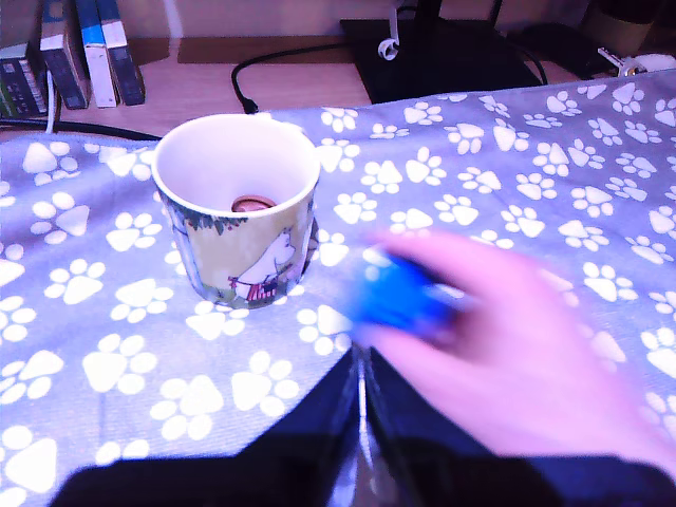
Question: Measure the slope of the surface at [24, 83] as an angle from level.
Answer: about 88°

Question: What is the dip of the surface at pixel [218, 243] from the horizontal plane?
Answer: about 87°

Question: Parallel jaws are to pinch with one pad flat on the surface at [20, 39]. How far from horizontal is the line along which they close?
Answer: about 87°

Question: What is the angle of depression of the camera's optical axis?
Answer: about 47°

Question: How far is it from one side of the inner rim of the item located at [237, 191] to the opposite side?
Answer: about 78 mm

